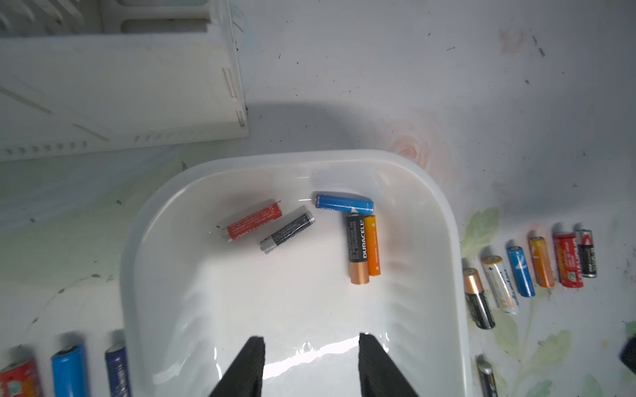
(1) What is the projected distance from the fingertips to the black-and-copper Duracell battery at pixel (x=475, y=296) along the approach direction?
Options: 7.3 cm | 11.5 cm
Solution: 7.3 cm
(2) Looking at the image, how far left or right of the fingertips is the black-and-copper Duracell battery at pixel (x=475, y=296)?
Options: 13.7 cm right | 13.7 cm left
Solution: 13.7 cm right
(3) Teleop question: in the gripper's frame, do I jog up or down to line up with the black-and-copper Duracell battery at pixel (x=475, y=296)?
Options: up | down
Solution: down
